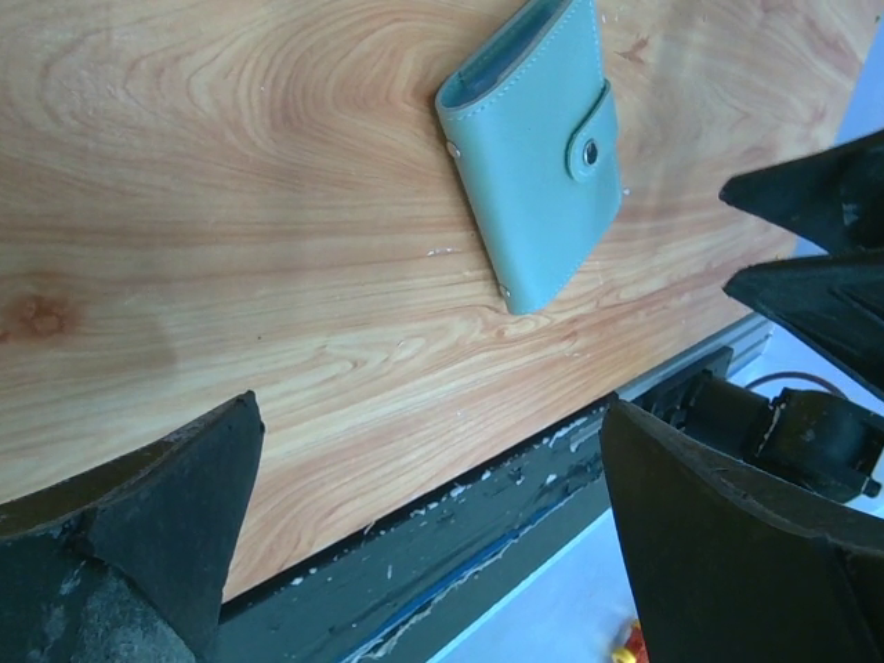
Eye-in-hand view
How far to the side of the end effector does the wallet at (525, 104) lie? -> 0.030 m right
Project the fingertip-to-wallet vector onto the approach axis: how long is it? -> 0.101 m
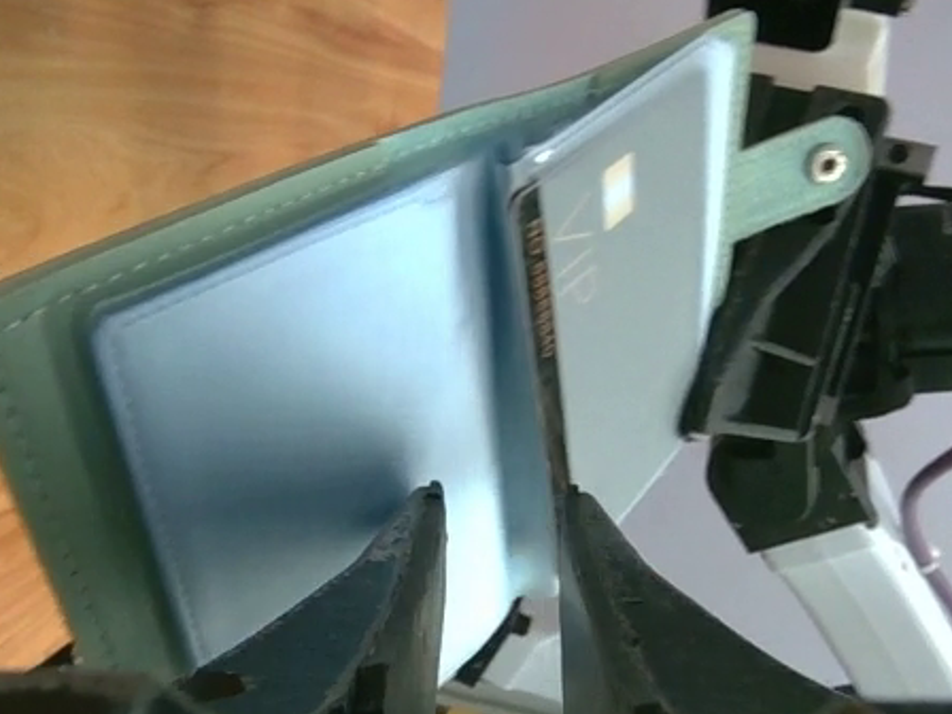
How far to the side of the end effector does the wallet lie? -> 0.014 m left
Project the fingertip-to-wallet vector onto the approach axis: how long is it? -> 0.015 m
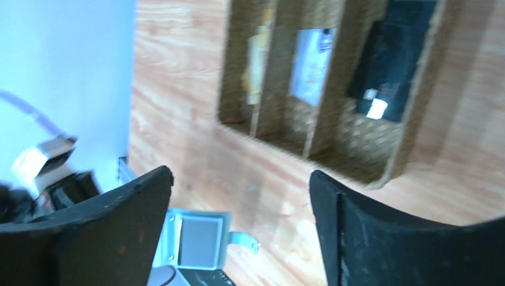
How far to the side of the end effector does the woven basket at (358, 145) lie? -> 0.136 m right
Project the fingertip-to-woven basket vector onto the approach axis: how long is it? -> 0.111 m
